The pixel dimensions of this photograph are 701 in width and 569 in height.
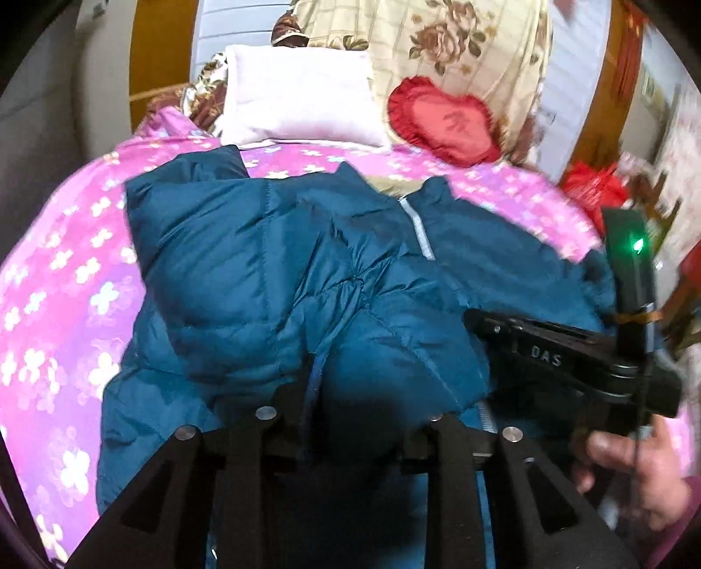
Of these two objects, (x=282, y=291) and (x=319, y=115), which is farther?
(x=319, y=115)

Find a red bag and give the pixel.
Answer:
(591, 187)

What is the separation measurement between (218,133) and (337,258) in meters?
0.666

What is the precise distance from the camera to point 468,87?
0.708 meters

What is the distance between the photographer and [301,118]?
0.503 m

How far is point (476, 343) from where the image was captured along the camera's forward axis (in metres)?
0.180

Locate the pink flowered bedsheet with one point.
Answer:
(65,272)

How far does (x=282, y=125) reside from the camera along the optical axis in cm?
49.2

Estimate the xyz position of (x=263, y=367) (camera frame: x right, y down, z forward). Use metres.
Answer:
(-0.048, 0.041, 0.140)

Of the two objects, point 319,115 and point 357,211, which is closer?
point 357,211

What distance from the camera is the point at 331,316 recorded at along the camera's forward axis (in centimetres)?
15.7

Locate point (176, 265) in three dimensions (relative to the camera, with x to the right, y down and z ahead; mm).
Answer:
(-96, -16, 126)

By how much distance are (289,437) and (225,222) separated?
119 millimetres

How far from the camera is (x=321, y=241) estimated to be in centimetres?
16.6

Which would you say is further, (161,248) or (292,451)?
(161,248)

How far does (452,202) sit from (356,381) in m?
0.324

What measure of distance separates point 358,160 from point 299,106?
201mm

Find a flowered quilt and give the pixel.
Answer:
(438, 39)

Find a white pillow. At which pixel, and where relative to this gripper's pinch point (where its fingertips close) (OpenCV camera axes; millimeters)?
(302, 96), offset (-111, -492, 366)

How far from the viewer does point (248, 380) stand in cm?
13.5

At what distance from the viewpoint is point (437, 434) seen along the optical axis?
0.070 m

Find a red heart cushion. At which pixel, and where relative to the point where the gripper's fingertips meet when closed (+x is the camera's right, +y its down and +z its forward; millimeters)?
(443, 122), offset (306, -602, 597)

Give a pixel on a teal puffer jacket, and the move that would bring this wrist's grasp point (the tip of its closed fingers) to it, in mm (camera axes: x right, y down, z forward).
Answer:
(246,262), offset (-57, -52, 9)
